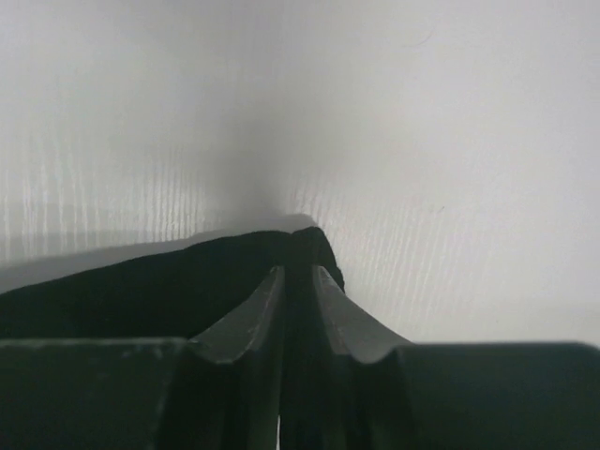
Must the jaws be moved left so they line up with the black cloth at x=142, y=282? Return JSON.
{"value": true}
